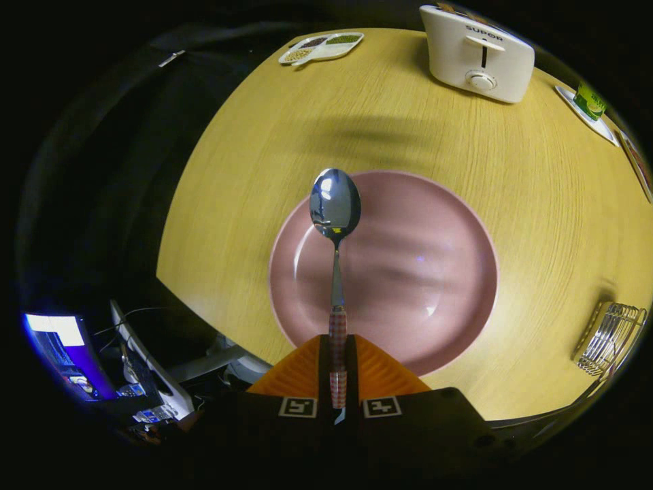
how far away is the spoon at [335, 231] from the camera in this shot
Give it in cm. 18.4
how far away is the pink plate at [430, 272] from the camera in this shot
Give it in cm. 18.1
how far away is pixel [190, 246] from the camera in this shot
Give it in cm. 31.2
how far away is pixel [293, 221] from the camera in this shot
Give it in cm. 21.4
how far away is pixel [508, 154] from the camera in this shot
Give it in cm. 15.9
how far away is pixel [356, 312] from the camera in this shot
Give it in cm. 20.4
